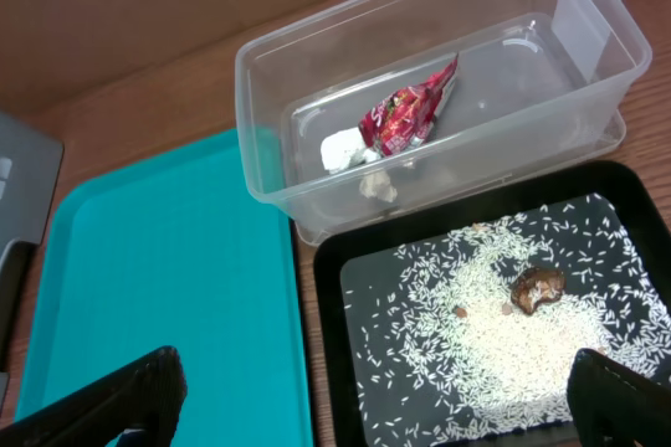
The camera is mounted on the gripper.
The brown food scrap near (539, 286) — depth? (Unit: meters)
0.315 m.
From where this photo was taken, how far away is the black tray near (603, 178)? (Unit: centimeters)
33.4 cm.
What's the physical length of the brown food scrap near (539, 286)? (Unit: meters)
0.045 m.
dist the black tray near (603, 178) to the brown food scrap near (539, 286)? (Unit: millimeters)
108 mm.
